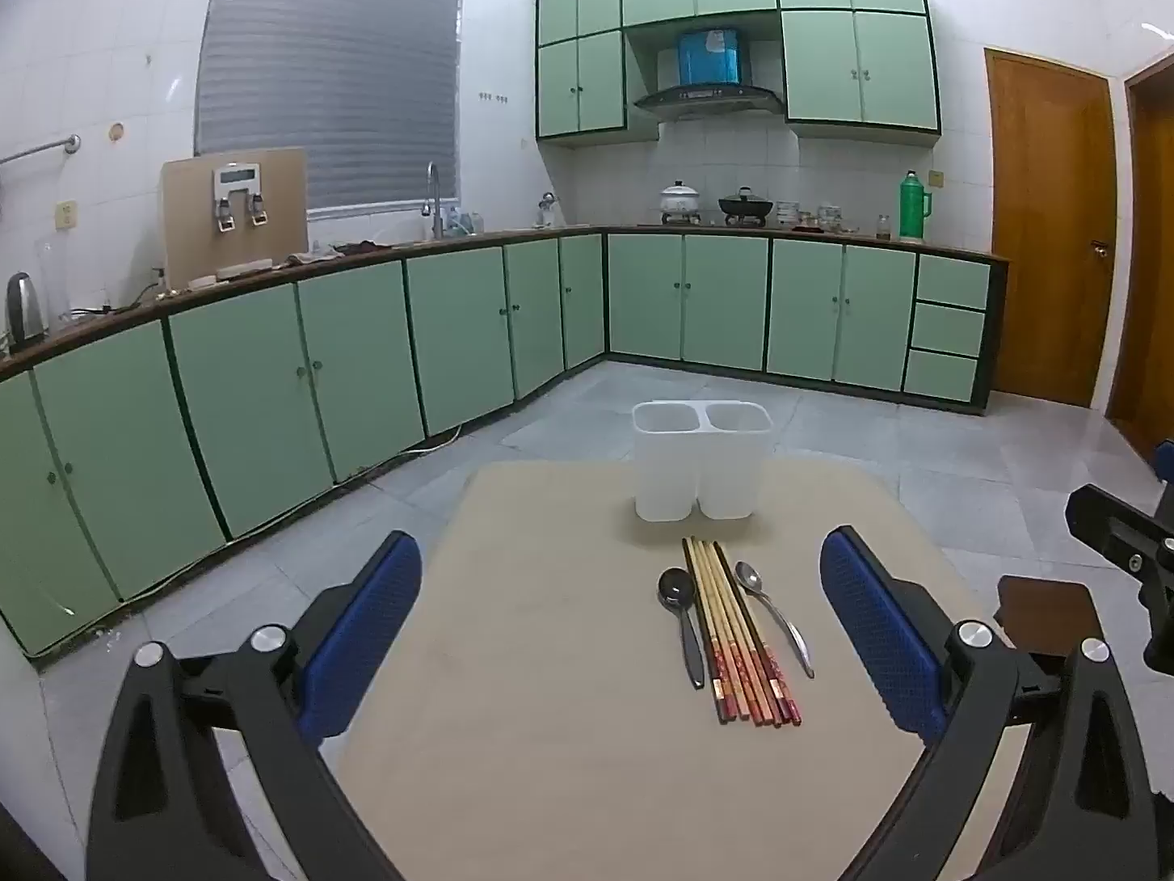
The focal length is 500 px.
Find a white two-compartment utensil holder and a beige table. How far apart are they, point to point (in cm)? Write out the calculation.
White two-compartment utensil holder: at (700, 460), depth: about 52.2 cm
Beige table: at (540, 729), depth: about 29.8 cm
Difference across the image: about 22.5 cm
Depth difference = 52.2 - 29.8 = 22.4 cm
Straight-line distance = sqrt(difference across the image^2 + depth difference^2) = sqrt(22.5^2 + 22.4^2) = 31.7 cm
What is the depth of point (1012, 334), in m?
2.159
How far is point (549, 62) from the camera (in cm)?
256.1
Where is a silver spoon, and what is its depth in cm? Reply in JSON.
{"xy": [771, 608], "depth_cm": 41.2}
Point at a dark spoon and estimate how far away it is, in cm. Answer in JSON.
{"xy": [679, 608], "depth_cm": 41.8}
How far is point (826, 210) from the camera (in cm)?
215.8
